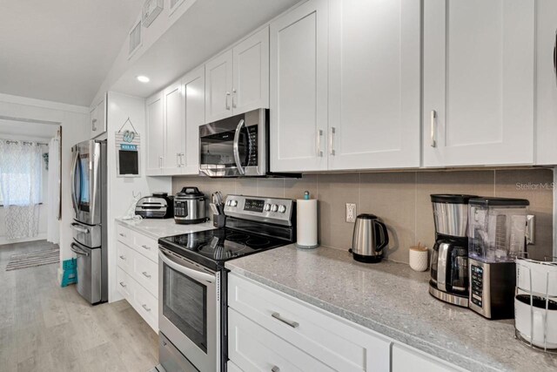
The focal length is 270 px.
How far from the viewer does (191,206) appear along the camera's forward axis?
255 cm

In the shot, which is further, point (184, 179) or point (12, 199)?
point (12, 199)

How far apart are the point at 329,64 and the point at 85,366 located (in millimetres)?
2596

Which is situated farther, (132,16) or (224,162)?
(132,16)

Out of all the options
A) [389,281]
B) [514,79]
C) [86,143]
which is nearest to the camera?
[514,79]

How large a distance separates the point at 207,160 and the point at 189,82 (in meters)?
0.80

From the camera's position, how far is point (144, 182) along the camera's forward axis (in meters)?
3.14

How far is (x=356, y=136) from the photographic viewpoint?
119 centimetres

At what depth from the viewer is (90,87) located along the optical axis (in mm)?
3291

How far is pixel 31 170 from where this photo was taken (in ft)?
19.0

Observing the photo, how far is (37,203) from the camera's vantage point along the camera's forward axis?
19.6ft

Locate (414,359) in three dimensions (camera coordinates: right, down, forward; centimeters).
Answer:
(37, 48, 73)

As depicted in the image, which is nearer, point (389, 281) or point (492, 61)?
point (492, 61)

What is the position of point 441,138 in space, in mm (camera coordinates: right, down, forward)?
(574, -168, 941)

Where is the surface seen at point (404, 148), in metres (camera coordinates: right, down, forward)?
(0.49, -0.14, 1.03)

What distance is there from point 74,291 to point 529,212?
431 cm

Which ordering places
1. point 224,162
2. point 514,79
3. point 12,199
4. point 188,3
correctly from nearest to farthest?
point 514,79, point 188,3, point 224,162, point 12,199

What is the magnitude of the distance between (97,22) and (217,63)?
1.33m

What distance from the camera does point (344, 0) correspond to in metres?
1.22

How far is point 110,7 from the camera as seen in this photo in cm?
225

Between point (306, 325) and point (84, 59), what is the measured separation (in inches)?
134

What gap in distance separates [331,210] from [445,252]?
0.78 m

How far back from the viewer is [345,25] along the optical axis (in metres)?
1.21
